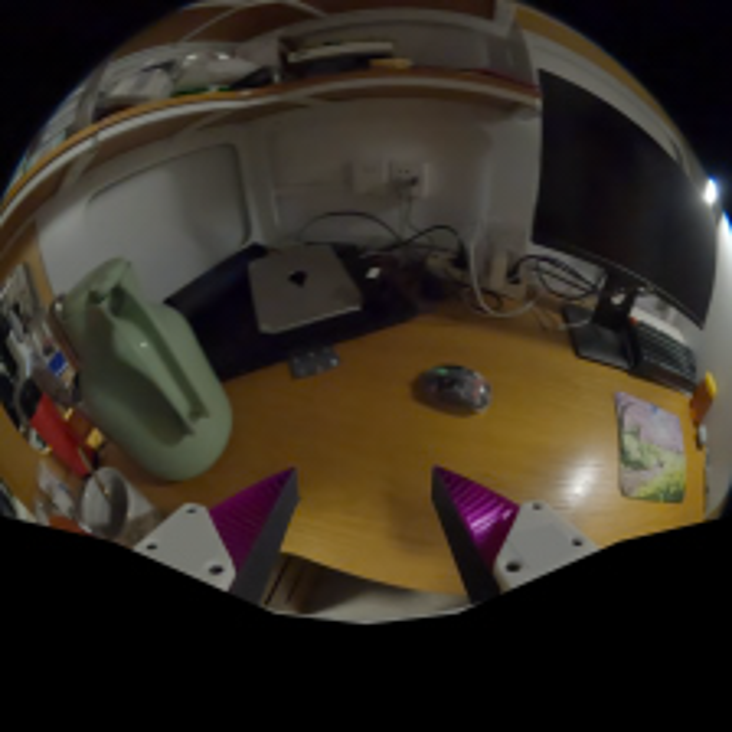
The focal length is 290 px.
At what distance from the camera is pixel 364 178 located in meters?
0.57

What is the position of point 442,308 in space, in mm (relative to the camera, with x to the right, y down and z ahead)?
(150, -110, 541)

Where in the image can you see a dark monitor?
[615,181]

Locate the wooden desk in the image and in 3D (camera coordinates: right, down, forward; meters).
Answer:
(361, 442), at (-0.007, 0.097, 0.349)

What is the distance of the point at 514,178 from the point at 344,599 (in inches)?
49.07

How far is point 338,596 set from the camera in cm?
67.2

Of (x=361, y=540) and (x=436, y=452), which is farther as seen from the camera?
(x=436, y=452)

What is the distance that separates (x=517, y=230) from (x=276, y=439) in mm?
652

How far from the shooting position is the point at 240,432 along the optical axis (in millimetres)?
359

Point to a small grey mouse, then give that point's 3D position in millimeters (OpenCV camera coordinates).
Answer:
[452,387], at (114, 30, 369)

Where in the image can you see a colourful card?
(658, 446)

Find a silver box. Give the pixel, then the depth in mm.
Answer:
(308, 285), 514 mm

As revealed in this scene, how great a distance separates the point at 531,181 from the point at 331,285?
1.696 ft

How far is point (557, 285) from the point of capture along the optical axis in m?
0.58

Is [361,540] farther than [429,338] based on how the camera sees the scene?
No

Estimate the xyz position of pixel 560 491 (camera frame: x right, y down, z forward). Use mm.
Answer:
(249, 163, 275)

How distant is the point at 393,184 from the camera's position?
0.56 metres

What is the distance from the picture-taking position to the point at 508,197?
51.6 centimetres

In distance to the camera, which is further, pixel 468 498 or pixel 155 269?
pixel 155 269

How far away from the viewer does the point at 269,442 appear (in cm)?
35.0

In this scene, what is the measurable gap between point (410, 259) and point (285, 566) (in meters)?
0.79

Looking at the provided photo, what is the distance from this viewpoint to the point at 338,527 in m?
0.27

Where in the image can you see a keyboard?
(655, 341)
